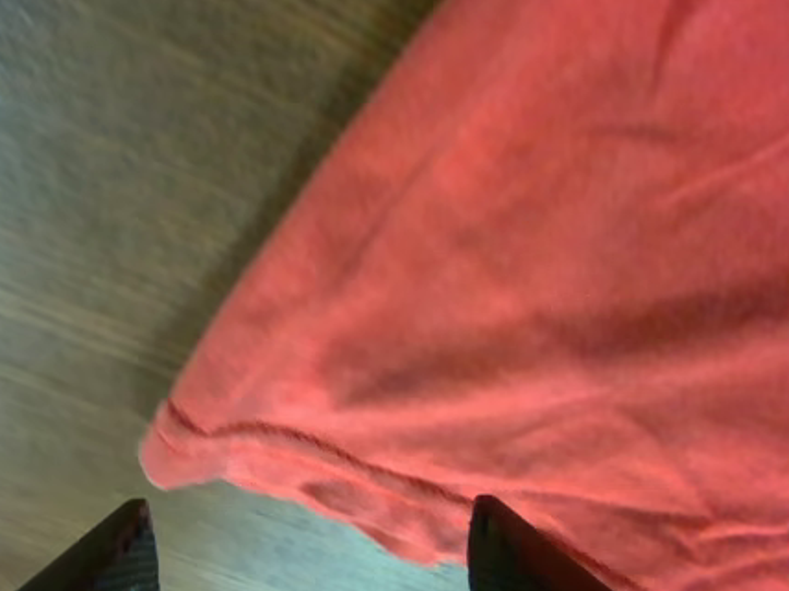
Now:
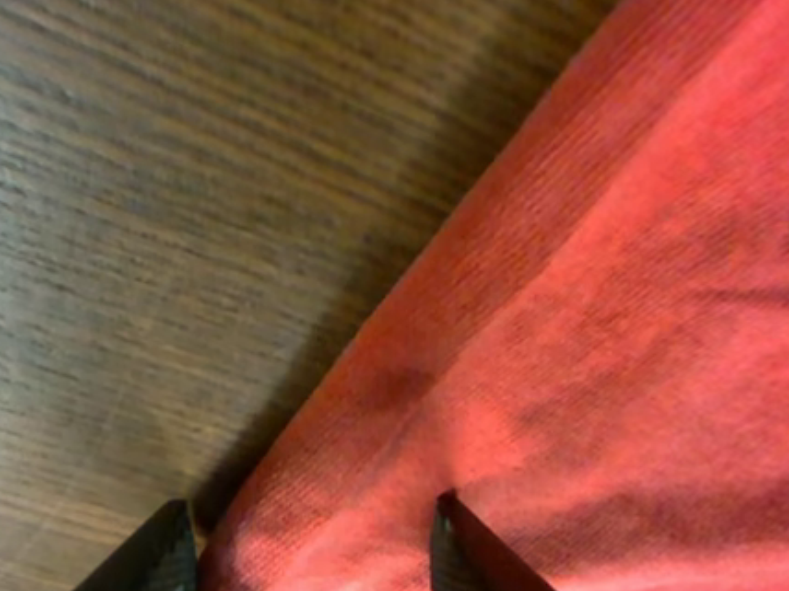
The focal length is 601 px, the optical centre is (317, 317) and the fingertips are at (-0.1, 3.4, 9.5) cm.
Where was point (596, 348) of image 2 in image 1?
[515, 177]
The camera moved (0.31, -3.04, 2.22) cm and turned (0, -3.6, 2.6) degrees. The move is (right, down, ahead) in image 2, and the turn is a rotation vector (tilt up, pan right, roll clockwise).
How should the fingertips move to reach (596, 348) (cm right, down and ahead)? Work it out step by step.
Match in image 1: (515, 177)
Lens distortion: small
Corrected for the turn = (515, 177) rotated by (0, 3.6, -2.6) degrees = (551, 164)
Parallax in y = 164 − 348 = -184 px
Pixels from centre = 164 − 317 = -153 px
Depth = (focal length × move down − pixels from centre × move ahead) ÷ parallax = (601 × (-3.04) − (-153) × 2.22) ÷ (-184) = (-1827.04 − (-339.66)) ÷ (-184) = -1487.38 ÷ (-184) = 8.1 cm
Right of the camera = (x − centre x) × depth ÷ focal length = (596 − 317) × 8.1 ÷ 601 = 3.8 cm
Down from the camera = (y − centre y) × depth ÷ focal length = (348 − 317) × 8.1 ÷ 601 = 0.4 cm
Offset = (right, down, depth) − fingertips = (3.8, 0.4, 8.1) − (-0.1, 3.4, 9.5) = (3.9, -3.0, -1.4) cm
Would closing now pinch that exact spot? no
